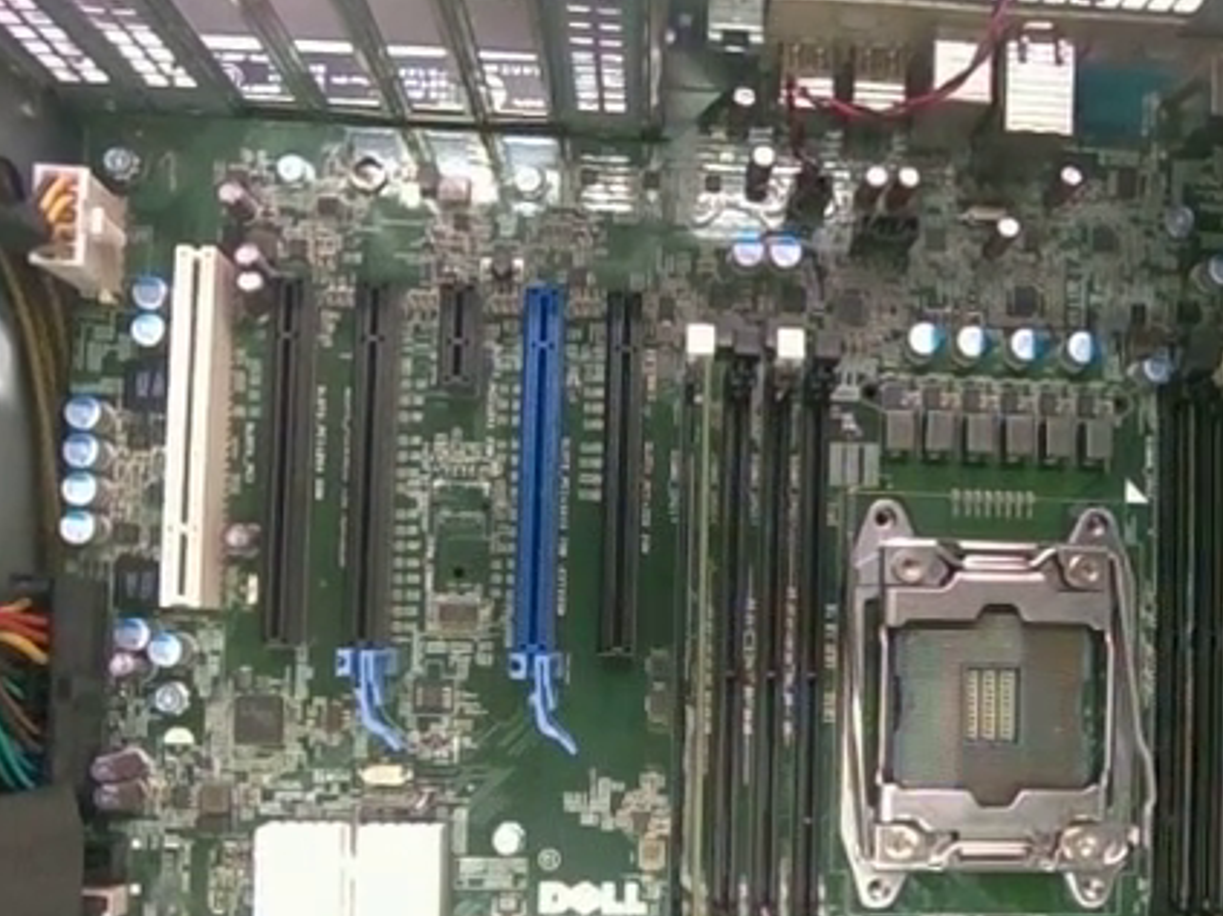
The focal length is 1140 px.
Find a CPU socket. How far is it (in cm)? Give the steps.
Location: (993, 697)
Edges: (997, 544), (997, 871)
Size in the image = 871 - 544 = 327 px
Real size ≈ 8.3 cm
Depth = focal length × real size / size in the image = 1140 × 8.3 / 327 = 28.9 cm
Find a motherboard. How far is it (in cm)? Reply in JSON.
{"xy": [715, 559], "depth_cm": 29.0}
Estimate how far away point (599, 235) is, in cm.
29.2
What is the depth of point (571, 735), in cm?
28.7
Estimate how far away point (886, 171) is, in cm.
28.8
